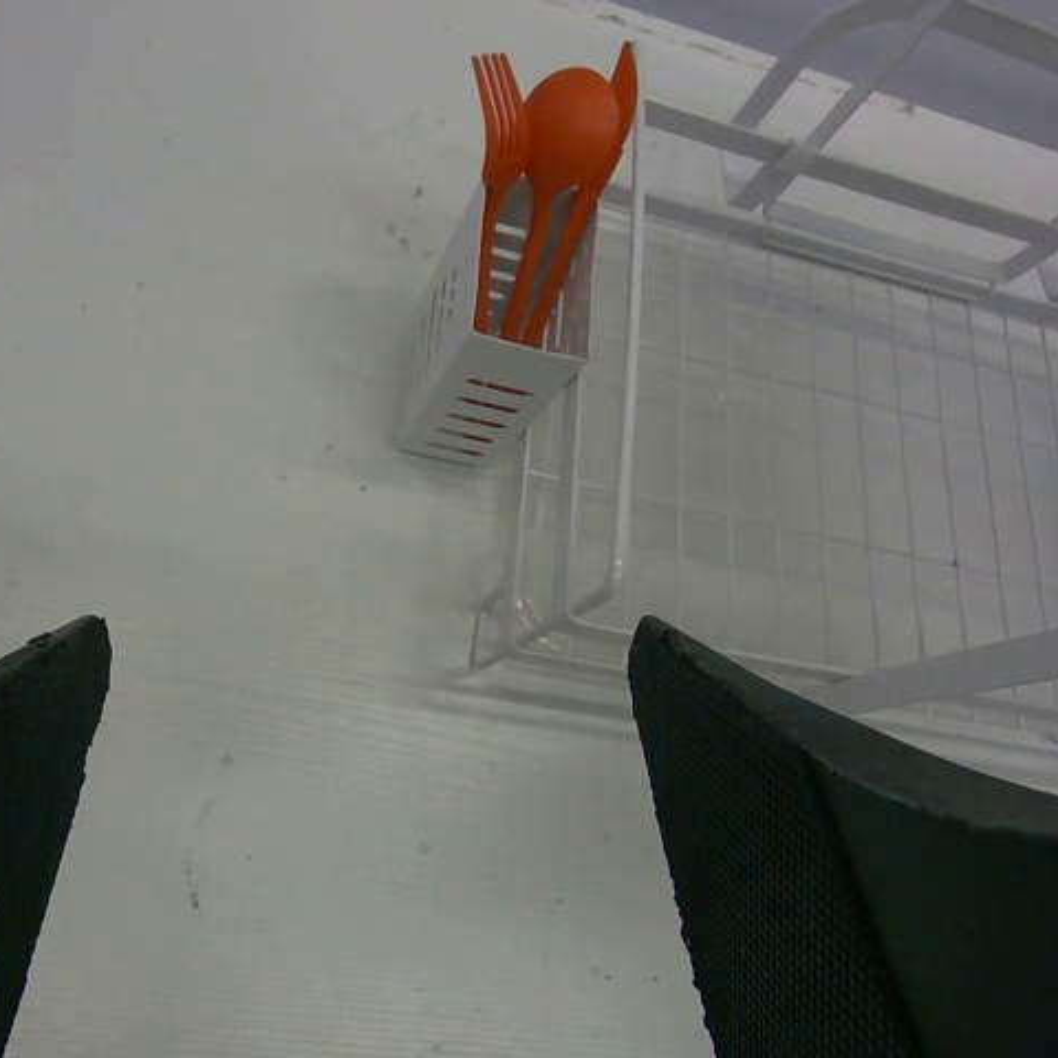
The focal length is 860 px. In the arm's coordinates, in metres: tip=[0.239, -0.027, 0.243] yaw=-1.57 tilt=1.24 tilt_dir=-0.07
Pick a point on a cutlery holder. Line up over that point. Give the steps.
Cutlery holder: at (477, 386)
Spot straight below the gripper: (255, 800)
Error right in the picture: about 0.072 m
Error up in the picture: about 0.157 m
Picture right, in the arm's axes = (cos(yaw), sin(yaw)) = (cos(-1.57), sin(-1.57)) = (0.001, -1.000)
Picture up, in the arm's axes = (-sin(yaw), cos(yaw)) = (1.000, 0.001)
Move = error right * picture right + error up * picture up = 0.072 * (0.001, -1.000) + 0.157 * (1.000, 0.001) = (0.157, -0.072) m
New position = tip + move = (0.239, -0.027) + (0.157, -0.072) = (0.396, -0.099) m
Distance to move = sqrt(0.157^2 + (-0.072)^2) = 0.173 m
Lined up to begin with (within 0.02 m)? 0.173 >= 0.02, so no
